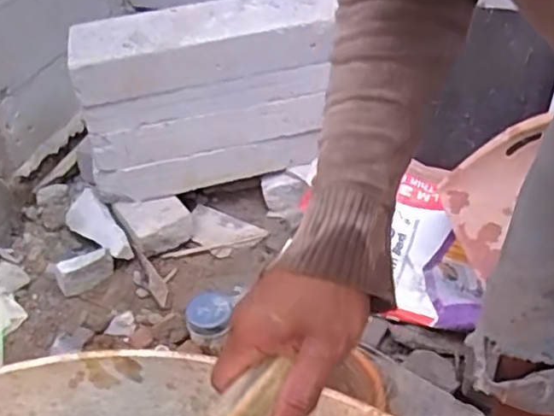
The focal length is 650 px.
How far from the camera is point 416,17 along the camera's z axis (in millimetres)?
431

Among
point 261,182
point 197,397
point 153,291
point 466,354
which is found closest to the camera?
point 197,397

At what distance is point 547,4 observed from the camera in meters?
0.310

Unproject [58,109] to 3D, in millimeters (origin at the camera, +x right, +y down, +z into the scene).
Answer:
(-533, -239, 1581)

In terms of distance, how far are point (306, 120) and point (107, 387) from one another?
901 mm

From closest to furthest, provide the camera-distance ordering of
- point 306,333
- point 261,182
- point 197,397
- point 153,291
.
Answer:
point 306,333, point 197,397, point 153,291, point 261,182

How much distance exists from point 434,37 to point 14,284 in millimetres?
1161

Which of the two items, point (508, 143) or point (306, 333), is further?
point (508, 143)

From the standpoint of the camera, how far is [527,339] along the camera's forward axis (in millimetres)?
687

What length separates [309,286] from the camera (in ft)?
1.256

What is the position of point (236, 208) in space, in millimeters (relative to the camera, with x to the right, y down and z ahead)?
(-96, 2, 1553)

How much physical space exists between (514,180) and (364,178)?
0.998m

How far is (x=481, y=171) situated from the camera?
4.293 feet

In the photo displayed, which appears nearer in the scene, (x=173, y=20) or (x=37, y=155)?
(x=173, y=20)

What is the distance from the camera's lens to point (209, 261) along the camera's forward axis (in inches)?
57.82

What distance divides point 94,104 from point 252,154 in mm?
369

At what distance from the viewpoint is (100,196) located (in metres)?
1.481

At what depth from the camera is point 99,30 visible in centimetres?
132.6

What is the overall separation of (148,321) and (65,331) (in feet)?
0.537

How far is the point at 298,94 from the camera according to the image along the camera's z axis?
141.4cm

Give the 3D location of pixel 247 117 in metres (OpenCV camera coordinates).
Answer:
(-0.064, -0.198, 1.419)

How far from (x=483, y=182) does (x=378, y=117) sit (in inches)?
37.70

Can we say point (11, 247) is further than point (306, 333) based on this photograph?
Yes
